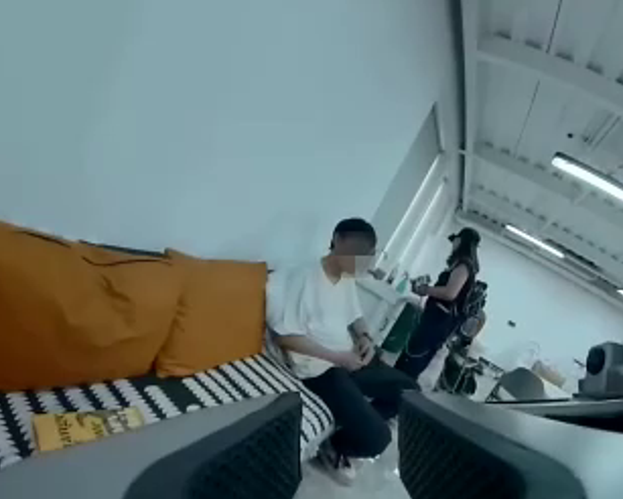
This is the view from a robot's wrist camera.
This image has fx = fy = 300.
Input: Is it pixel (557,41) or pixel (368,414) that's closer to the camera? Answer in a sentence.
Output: Checking pixel (557,41) against pixel (368,414), the one with less depth is pixel (368,414).
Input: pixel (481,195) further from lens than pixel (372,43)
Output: Yes
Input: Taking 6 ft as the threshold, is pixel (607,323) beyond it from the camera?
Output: Yes
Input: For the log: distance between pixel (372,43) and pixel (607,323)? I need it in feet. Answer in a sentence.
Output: The real-world distance between pixel (372,43) and pixel (607,323) is approximately 17.6 ft.
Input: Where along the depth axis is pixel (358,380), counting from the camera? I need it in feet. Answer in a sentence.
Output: The camera is separated from pixel (358,380) by 4.1 ft.
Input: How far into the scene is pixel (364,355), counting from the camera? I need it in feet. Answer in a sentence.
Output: In this image, the depth of pixel (364,355) is roughly 4.4 ft.
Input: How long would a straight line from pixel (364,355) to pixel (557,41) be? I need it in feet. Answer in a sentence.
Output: distance from pixel (364,355) to pixel (557,41) is roughly 7.8 ft
